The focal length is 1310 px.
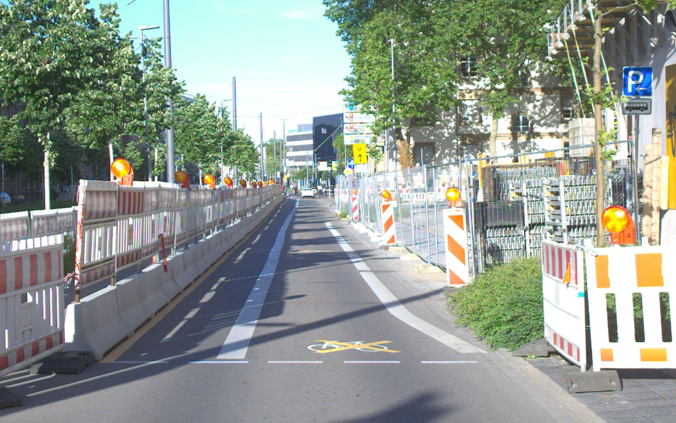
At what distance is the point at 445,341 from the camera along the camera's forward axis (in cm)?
1354

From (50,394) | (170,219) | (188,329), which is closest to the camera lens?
(50,394)

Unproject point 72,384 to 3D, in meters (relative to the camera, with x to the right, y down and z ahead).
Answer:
(-2.12, 1.37, 10.49)

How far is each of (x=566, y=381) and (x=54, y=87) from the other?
17.2 m

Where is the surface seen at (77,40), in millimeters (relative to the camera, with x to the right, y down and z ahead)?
(-5038, -3283, 25383)

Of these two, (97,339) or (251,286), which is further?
(251,286)

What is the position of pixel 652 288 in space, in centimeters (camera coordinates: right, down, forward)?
(234, 57, 979)

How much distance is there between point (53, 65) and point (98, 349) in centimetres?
1537

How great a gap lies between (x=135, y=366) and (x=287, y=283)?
10.6 metres

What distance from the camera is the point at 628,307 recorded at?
478 inches

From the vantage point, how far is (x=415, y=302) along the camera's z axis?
18.4 metres

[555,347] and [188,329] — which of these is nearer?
[555,347]

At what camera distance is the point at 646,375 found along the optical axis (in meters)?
10.4

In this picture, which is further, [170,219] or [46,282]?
[170,219]

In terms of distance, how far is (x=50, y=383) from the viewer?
10505 mm

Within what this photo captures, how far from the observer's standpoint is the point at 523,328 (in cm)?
1257

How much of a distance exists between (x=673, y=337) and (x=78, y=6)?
16841 millimetres

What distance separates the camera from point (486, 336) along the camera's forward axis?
13512 millimetres

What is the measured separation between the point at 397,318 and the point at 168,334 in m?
3.22

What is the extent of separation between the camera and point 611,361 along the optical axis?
10051 mm

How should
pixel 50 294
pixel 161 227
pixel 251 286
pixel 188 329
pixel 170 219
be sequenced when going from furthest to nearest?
pixel 251 286 > pixel 170 219 > pixel 161 227 > pixel 188 329 > pixel 50 294

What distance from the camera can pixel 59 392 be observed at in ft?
32.9

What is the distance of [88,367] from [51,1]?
54.1 ft
